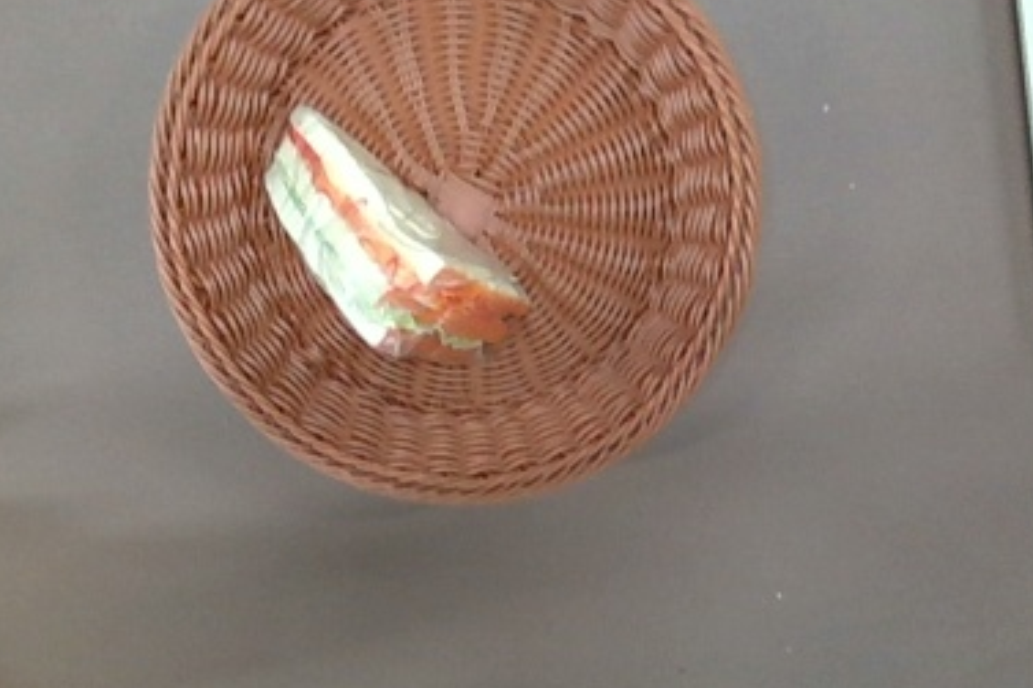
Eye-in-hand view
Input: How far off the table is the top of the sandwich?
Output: The top of the sandwich is 12.5 cm above the table.
